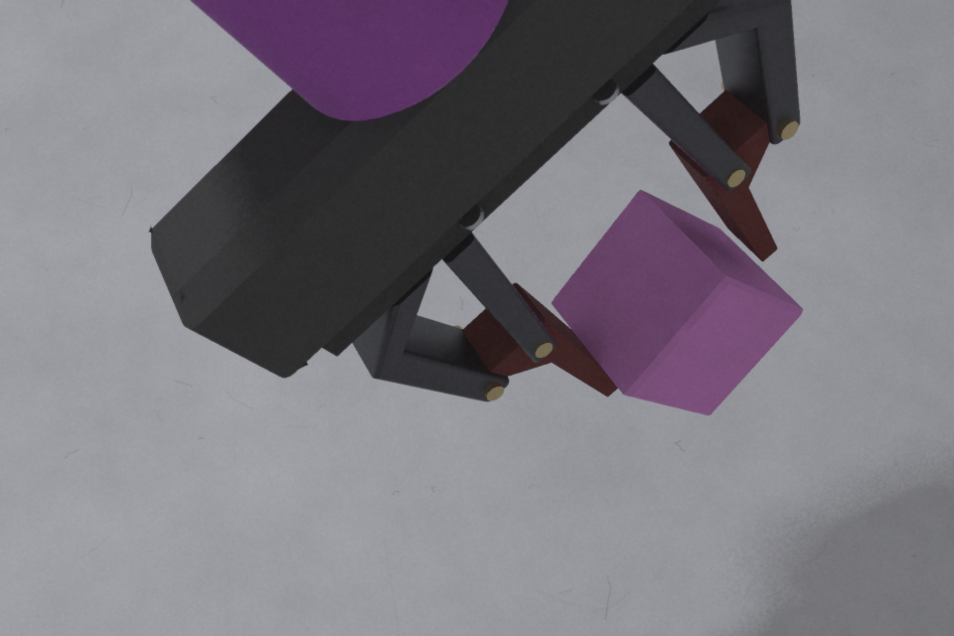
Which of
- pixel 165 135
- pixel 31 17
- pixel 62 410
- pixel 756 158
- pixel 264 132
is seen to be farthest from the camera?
pixel 31 17

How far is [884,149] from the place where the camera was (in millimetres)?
505

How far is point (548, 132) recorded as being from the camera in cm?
18.4

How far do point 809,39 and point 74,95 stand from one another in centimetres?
38.7

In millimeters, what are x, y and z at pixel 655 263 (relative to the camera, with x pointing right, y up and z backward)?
(43, 13, -248)

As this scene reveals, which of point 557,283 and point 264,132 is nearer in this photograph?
point 264,132

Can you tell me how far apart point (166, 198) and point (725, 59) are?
34.6 cm

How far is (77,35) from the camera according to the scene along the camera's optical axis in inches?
21.72

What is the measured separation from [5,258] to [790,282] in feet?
1.208

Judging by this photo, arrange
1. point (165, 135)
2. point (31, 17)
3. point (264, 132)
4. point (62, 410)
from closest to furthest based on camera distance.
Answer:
point (264, 132), point (62, 410), point (165, 135), point (31, 17)

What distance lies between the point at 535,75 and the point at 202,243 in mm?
64

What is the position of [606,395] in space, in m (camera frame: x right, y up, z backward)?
(0.033, -0.020, -0.263)

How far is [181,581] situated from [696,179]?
277mm

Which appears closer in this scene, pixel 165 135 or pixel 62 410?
pixel 62 410

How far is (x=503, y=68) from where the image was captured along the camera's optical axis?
16.9cm

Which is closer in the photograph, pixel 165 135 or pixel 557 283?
pixel 557 283

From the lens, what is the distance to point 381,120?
0.168 meters

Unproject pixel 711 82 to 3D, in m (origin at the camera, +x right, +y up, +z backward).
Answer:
(0.121, 0.121, -0.528)

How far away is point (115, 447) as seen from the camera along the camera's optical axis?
437 mm

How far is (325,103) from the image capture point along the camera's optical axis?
0.527ft

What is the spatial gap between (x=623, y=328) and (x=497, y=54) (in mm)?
101

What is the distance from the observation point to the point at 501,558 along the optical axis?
41.1 centimetres

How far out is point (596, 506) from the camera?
42.1 cm
